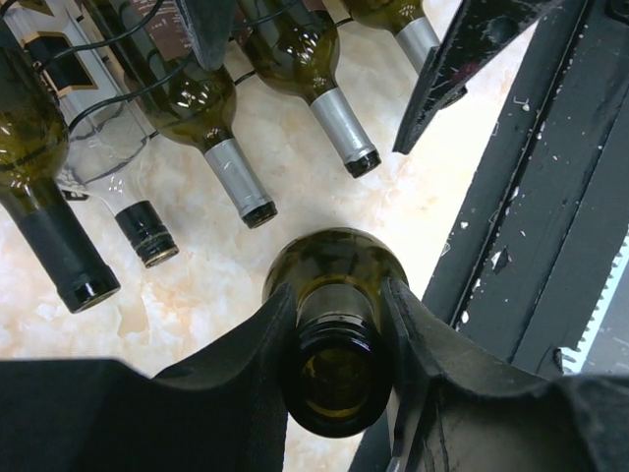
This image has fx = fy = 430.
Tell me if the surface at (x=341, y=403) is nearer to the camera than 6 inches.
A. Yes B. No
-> A. Yes
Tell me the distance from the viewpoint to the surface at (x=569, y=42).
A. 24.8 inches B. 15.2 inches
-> B. 15.2 inches
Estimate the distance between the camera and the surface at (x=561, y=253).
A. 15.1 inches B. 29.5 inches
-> A. 15.1 inches
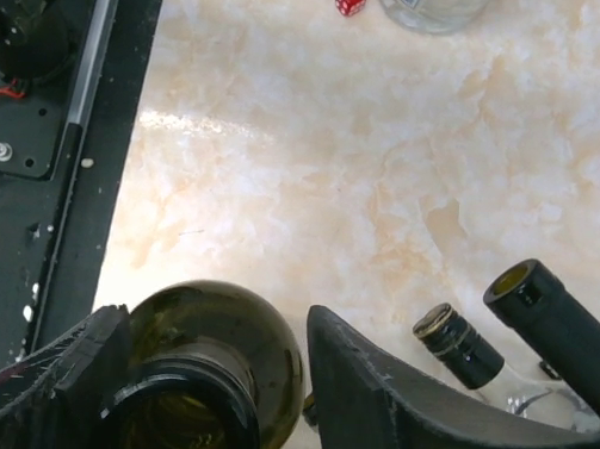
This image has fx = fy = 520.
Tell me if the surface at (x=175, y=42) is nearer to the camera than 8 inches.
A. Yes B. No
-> B. No
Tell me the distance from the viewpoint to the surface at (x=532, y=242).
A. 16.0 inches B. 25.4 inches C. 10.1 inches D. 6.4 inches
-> A. 16.0 inches
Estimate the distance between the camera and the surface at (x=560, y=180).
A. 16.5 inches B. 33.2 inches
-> A. 16.5 inches
